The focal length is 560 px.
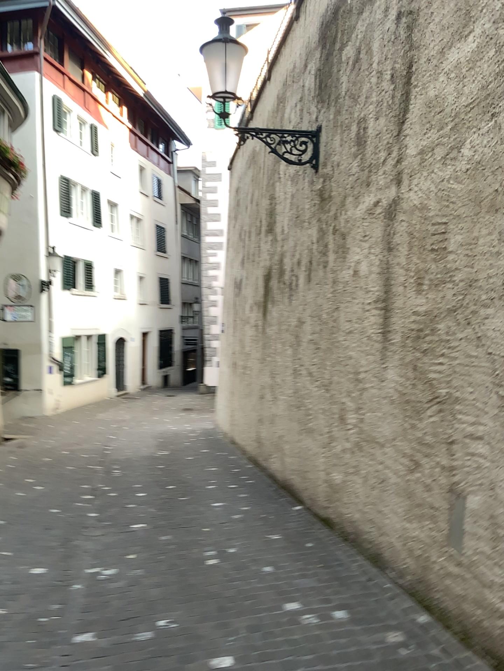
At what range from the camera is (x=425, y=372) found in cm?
306

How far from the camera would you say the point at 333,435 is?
469cm

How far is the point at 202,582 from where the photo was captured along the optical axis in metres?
3.65

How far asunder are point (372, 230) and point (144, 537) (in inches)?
123

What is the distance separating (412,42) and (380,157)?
29.1 inches

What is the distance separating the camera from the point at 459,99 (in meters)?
2.83

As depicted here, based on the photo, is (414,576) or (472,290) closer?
(472,290)

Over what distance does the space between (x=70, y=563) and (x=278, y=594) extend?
1.69 m

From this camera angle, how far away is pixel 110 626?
311 cm

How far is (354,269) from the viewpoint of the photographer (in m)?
4.34

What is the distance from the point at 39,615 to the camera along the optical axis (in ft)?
10.8

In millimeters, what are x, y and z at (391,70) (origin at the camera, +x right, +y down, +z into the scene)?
(949, -1745, 3785)

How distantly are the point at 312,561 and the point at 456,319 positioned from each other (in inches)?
84.6

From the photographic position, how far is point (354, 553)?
163 inches

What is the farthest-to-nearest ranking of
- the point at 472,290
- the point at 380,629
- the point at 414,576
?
the point at 414,576 > the point at 380,629 > the point at 472,290

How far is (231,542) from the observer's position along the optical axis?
14.6 ft

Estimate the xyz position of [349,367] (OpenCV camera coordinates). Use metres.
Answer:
(0.77, 0.30, 4.36)

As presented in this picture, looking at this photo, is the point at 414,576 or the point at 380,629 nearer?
the point at 380,629

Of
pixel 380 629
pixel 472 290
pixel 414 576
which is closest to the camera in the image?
pixel 472 290

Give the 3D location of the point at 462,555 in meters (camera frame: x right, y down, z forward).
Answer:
(1.01, 1.09, 2.67)

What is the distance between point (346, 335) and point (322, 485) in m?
1.41

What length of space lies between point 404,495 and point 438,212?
5.37 feet
